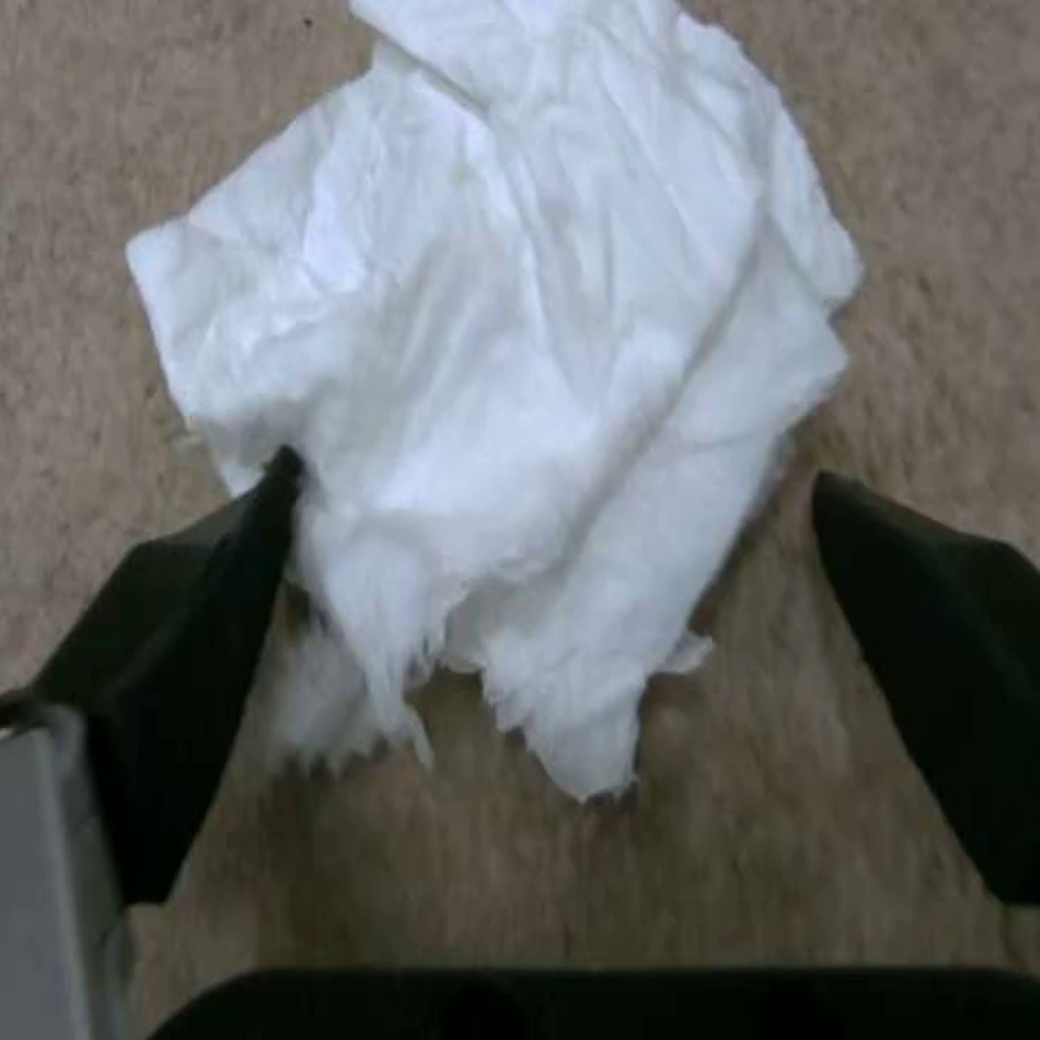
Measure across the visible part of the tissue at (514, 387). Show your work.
Real size ≈ 12.1 cm
Edges: (219, 477), (857, 285)
Apparent size = √((857 − 219)² + (477 − 285)²) = 666 px
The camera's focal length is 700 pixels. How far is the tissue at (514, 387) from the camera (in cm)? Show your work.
Depth = focal length × real size ÷ apparent size = 700 × 12.1 ÷ 666 = 12.7 cm
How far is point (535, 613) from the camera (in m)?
0.12
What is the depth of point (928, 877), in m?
0.12
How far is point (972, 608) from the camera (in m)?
0.09
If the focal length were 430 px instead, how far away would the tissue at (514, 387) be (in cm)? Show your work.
Depth = focal length × real size ÷ apparent size = 430 × 12.1 ÷ 666 = 7.8 cm
